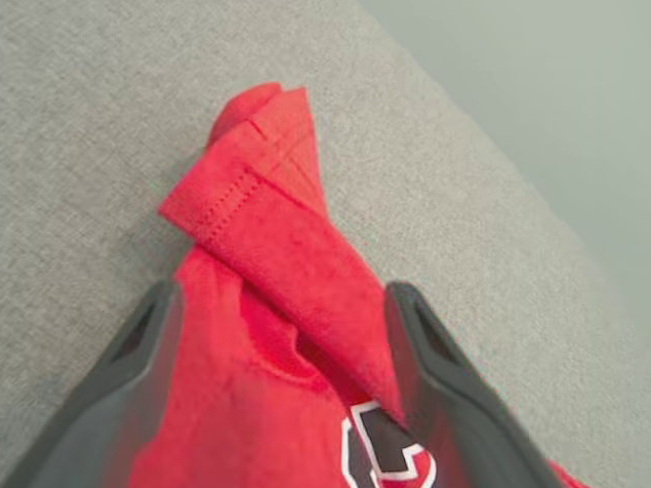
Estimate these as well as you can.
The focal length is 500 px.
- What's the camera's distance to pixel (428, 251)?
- 25.2 cm
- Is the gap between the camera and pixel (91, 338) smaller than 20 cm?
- yes
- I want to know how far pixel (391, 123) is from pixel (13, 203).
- 19.6 cm
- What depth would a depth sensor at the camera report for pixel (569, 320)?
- 32.4 cm
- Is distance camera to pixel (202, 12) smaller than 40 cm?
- yes
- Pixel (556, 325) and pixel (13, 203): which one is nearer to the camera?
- pixel (13, 203)
